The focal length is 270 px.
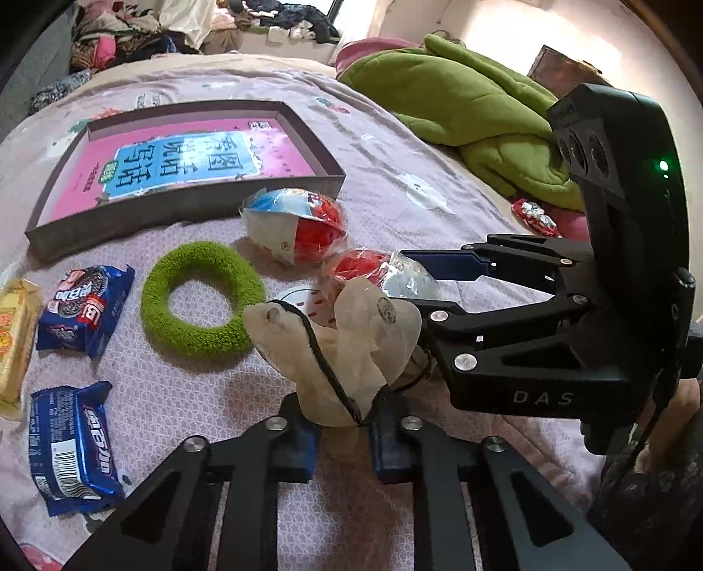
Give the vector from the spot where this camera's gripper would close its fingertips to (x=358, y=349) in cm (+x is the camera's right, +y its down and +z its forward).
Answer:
(0.3, -2.1, -5.4)

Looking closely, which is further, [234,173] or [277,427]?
[234,173]

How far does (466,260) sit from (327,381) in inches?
4.51

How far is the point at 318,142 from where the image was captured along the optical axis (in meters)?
0.266

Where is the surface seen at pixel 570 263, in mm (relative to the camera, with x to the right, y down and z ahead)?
(116, -20, 104)

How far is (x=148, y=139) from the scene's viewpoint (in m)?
0.221

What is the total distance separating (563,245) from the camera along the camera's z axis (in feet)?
0.403

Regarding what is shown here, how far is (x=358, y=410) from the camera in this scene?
0.074m

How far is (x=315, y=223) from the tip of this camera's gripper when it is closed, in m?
0.088

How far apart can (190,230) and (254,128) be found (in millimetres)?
214

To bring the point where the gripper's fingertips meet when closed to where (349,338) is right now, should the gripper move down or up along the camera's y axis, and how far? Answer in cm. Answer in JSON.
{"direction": "up", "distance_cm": 2.4}

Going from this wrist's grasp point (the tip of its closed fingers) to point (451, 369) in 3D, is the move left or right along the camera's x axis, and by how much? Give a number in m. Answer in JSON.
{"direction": "right", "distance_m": 0.032}

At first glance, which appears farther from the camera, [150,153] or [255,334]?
[150,153]

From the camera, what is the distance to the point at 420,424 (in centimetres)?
7.6

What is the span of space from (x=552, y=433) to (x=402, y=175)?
34.8 cm

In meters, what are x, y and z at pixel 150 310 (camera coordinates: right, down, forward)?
(-0.103, 0.005, 0.115)

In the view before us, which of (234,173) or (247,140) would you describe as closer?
(234,173)

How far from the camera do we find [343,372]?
75 millimetres

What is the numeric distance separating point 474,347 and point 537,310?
0.029 m

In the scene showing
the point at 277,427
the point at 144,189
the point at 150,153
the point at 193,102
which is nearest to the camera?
the point at 277,427

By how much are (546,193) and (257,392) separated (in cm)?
62.1

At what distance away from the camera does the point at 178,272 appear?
139 mm

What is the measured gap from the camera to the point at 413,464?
0.064 m

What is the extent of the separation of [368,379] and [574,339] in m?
0.070

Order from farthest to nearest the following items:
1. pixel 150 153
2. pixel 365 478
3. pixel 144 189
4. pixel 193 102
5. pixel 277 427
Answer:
pixel 193 102 → pixel 150 153 → pixel 144 189 → pixel 365 478 → pixel 277 427

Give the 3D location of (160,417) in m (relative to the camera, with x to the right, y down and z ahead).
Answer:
(-0.089, 0.055, 0.098)

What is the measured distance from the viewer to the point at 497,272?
14.4 centimetres
